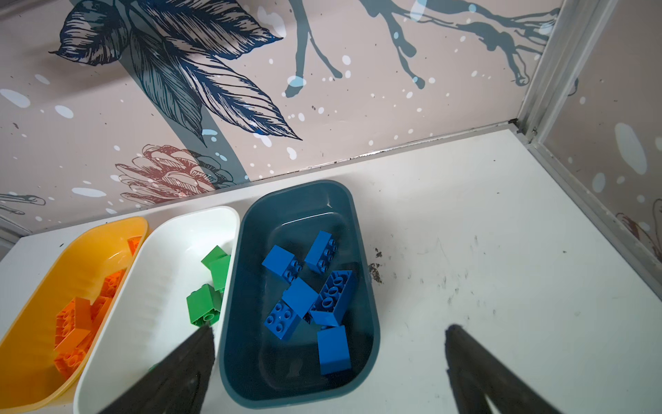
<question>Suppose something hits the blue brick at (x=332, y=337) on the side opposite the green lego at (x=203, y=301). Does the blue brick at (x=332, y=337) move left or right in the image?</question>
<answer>left</answer>
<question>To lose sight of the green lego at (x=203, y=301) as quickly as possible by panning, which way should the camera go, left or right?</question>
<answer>right</answer>
